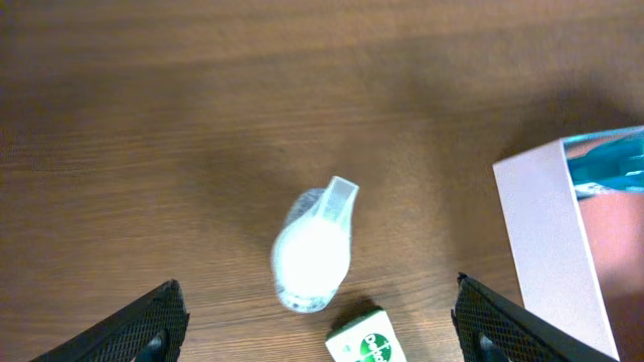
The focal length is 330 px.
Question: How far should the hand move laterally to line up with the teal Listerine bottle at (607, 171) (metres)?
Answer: Right by 0.184 m.

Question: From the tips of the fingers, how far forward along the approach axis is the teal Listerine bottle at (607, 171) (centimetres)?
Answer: ~12.0 cm.

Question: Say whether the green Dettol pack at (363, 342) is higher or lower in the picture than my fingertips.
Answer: Lower.

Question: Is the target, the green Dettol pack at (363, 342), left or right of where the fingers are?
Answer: Right.

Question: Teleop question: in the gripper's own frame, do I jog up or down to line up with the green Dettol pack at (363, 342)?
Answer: Down.

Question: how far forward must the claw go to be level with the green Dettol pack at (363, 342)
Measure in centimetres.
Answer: ~11.6 cm.

